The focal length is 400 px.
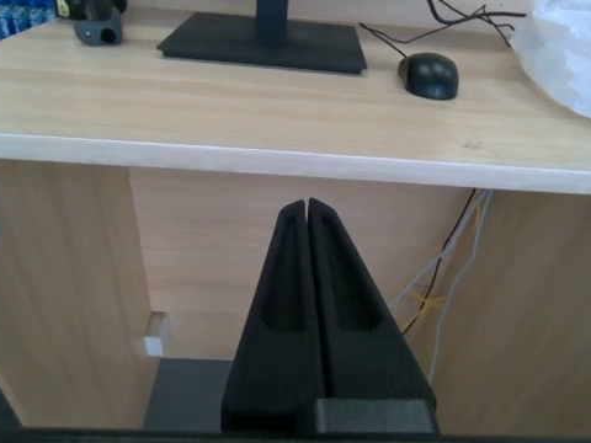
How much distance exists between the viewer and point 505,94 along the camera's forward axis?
41.8cm

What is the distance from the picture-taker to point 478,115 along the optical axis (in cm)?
36.6

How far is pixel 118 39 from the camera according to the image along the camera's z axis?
1.416 feet

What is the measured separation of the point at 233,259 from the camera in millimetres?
926

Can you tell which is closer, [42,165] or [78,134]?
[78,134]

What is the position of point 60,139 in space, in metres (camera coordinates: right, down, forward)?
(-0.157, -0.054, 0.256)

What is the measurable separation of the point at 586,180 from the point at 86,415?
75.6 cm

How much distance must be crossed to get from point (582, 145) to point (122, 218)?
710 mm

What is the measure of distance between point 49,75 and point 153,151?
0.549ft

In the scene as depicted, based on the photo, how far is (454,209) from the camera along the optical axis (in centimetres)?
87.9

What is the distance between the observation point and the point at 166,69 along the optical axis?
38.0 cm

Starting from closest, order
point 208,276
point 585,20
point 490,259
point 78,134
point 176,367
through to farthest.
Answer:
point 78,134 → point 585,20 → point 490,259 → point 208,276 → point 176,367

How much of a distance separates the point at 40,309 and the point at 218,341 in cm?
67.7

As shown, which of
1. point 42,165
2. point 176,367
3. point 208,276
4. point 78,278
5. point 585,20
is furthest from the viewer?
point 176,367

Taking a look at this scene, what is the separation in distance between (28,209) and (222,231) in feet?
1.483

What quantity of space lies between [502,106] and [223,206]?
571 mm

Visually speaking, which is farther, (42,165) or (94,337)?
(94,337)

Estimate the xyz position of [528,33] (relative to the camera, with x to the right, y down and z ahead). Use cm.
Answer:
(24.7, -20.0, 44.2)

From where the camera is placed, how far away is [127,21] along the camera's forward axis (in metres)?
0.501

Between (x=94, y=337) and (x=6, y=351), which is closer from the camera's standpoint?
(x=6, y=351)

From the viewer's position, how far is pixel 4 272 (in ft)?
1.354

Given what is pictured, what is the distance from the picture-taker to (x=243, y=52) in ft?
1.388

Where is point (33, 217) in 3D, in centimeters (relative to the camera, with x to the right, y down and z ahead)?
(-31.5, -0.5, 45.7)
